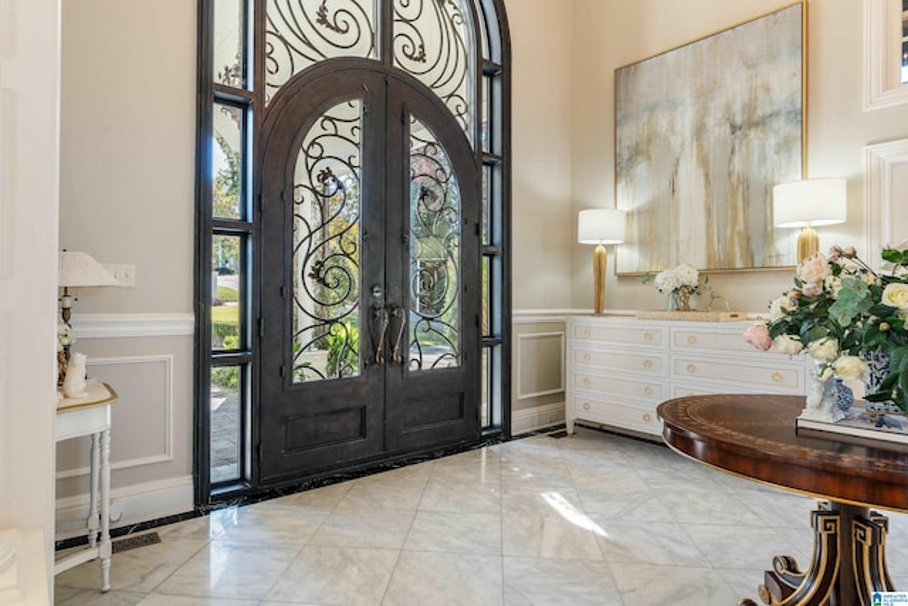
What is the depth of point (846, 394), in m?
1.591
